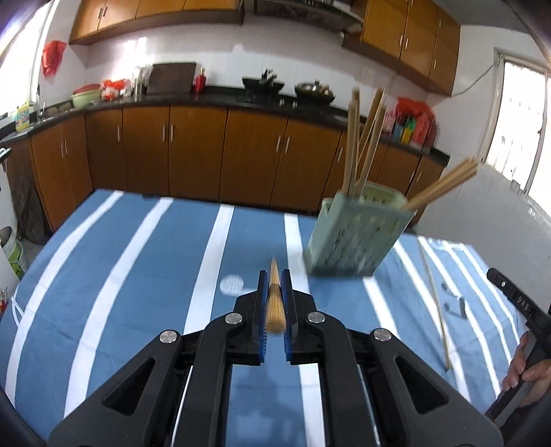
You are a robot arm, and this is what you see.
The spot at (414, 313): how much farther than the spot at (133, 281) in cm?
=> Approximately 4.7 centimeters.
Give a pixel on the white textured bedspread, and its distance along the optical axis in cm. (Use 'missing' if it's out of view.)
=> missing
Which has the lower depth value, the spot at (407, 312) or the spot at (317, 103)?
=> The spot at (407, 312) is closer to the camera.
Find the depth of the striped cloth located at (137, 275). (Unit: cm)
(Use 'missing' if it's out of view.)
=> The camera is 24.4 centimeters from the striped cloth located at (137, 275).
